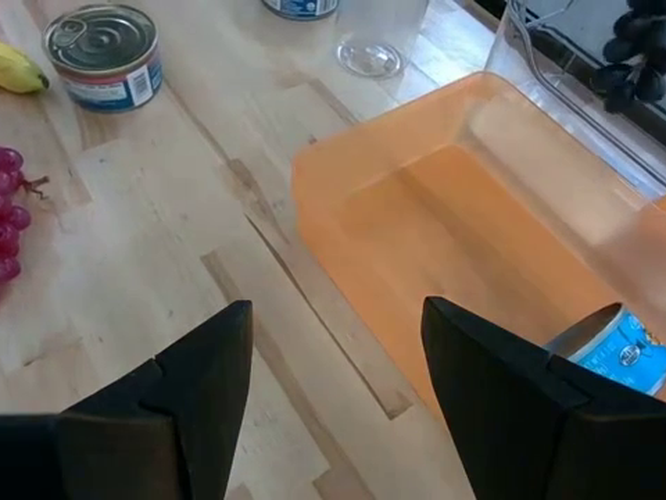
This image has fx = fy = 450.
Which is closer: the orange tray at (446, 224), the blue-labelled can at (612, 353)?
blue-labelled can
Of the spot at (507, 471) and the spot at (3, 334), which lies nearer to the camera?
spot at (507, 471)
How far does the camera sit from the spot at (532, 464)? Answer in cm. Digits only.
7.0
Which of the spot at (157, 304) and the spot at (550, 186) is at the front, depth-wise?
spot at (157, 304)
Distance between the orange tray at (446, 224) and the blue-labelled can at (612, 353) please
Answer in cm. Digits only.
15.3
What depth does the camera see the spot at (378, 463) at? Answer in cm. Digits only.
25.7
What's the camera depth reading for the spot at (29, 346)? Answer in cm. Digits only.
25.8
